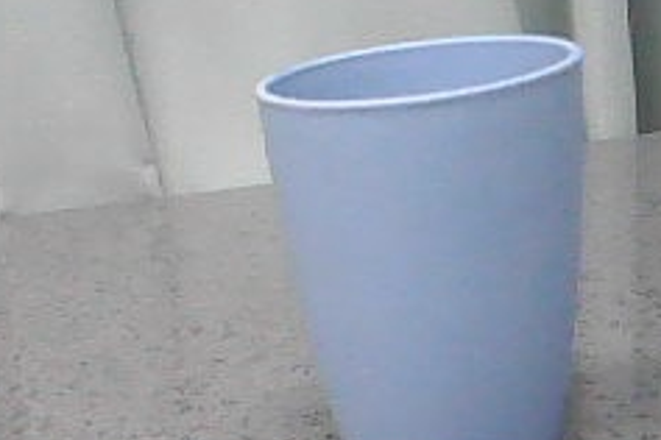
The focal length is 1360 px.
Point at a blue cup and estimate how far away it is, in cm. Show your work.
Position in the image: (425, 160)
Edges: (298, 275), (579, 264)
Size in the image = sqrt((579 - 298)^2 + (275 - 264)^2) = 281 px
Physical size: about 6.7 cm
Distance from the camera = focal length * physical size / size in the image = 1360 * 6.7 / 281 = 32.4 cm
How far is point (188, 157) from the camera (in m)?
0.694
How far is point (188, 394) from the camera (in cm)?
43.8
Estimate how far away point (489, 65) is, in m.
0.355
